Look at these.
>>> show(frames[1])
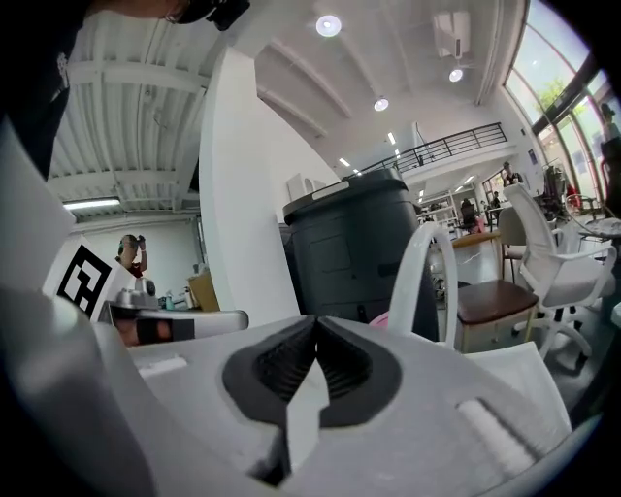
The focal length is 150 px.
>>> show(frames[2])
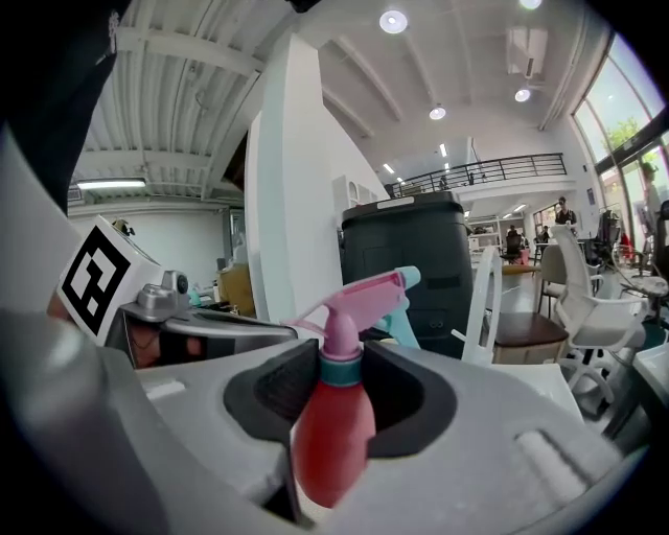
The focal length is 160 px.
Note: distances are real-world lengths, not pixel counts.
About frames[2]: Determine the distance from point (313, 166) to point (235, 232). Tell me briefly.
It comes to 1.88 metres.
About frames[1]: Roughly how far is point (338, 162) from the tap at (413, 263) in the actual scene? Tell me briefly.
Roughly 6.73 metres.
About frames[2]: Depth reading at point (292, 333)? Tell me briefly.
The camera is 0.13 metres from point (292, 333).
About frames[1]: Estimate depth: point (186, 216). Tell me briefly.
The camera is 2.68 metres from point (186, 216).
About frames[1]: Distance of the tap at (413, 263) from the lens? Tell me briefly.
Close to 0.10 metres.
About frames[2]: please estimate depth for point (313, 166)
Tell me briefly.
0.55 metres, roughly.
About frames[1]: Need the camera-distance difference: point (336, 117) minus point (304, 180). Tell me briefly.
Roughly 2.32 metres farther from the camera.
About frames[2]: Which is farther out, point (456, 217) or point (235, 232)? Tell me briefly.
I'd go with point (235, 232).
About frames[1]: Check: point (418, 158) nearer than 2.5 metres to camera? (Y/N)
N
